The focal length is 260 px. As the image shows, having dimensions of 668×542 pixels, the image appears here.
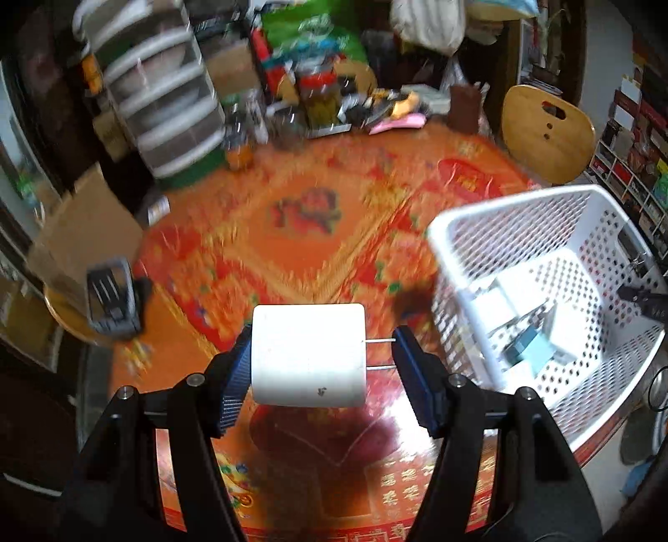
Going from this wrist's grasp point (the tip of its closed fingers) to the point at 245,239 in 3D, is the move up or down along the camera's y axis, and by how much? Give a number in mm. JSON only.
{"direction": "up", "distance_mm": 74}

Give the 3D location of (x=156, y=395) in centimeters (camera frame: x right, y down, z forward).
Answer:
(-5.9, 4.5, 6.5)

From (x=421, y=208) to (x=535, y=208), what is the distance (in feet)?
0.639

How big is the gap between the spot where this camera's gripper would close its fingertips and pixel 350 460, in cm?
18.3

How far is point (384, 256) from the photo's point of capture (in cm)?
34.4

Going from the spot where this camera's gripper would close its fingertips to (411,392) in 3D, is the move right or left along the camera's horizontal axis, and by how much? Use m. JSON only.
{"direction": "right", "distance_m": 0.031}

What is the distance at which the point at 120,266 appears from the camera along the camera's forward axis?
31.4 centimetres

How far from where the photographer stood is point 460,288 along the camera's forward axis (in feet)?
0.517

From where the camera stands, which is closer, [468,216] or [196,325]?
[468,216]

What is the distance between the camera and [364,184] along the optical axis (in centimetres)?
44.2

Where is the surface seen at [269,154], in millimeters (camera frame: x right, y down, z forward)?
(-145, -263, 568)

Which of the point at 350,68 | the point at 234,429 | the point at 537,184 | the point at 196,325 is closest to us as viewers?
the point at 234,429

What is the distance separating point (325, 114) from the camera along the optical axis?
54.3 centimetres

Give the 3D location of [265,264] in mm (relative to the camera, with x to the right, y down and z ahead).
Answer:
(-94, 2, 370)

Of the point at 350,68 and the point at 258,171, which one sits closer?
the point at 258,171

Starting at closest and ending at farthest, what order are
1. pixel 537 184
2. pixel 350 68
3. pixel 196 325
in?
pixel 196 325 → pixel 537 184 → pixel 350 68

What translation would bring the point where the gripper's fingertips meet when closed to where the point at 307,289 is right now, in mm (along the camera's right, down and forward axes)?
(-27, -1, 204)

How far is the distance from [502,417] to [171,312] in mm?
421

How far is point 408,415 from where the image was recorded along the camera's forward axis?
0.729 feet

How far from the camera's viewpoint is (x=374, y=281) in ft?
1.063

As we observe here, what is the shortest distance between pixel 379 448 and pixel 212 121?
2.336 ft

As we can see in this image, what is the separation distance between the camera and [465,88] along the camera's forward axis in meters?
0.451

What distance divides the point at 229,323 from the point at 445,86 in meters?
0.982

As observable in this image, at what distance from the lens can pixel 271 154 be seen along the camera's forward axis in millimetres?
567

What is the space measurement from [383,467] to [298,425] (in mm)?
102

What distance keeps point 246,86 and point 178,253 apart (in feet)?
2.429
